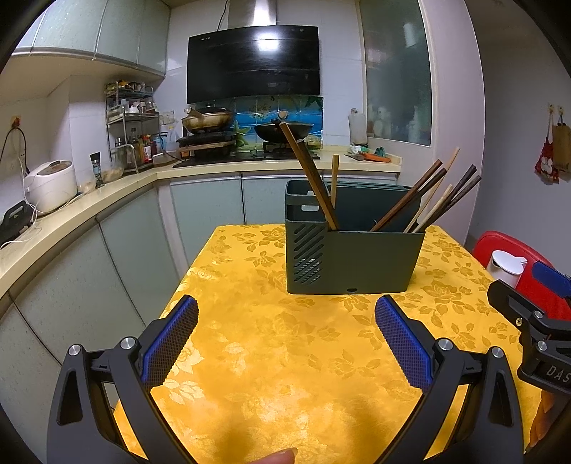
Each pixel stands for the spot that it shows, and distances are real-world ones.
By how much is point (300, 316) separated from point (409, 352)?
248mm

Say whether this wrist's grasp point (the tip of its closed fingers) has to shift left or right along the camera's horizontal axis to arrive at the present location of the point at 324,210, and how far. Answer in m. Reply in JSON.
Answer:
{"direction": "right", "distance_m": 0.049}

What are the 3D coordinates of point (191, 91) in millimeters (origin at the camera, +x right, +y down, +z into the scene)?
(-594, -929, 1090)

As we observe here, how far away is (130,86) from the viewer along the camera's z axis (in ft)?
2.757

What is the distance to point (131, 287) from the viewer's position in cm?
73.5

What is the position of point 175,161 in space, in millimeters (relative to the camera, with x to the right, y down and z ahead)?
(-694, -479, 1218)

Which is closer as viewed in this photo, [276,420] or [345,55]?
[276,420]

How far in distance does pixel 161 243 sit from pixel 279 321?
3.165 ft

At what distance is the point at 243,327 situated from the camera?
0.935 feet

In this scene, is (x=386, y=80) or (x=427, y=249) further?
(x=386, y=80)

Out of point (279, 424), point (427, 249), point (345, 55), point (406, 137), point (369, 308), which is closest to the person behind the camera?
point (279, 424)

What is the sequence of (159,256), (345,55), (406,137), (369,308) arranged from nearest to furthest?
(369,308)
(406,137)
(159,256)
(345,55)

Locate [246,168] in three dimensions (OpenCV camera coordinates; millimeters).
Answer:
(-170, -306, 938)

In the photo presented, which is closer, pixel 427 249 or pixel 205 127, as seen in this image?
pixel 427 249

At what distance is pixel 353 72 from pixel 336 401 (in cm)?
170.1

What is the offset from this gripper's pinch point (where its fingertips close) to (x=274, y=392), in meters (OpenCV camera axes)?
(-0.010, 0.135, 0.067)

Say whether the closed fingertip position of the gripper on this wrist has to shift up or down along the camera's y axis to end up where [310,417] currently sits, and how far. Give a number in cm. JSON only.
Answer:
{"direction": "down", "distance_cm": 14.9}

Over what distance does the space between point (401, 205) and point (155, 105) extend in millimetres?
1604

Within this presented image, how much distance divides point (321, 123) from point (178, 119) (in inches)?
40.21

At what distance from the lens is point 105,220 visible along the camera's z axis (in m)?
0.587

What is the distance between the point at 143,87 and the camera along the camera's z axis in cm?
98.1

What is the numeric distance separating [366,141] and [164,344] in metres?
1.501

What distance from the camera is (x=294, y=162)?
0.933m

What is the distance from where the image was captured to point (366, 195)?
0.998ft

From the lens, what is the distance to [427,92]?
1.939 ft

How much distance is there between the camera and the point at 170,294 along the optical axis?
109.2 cm

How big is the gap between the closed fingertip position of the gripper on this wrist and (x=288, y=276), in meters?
0.205
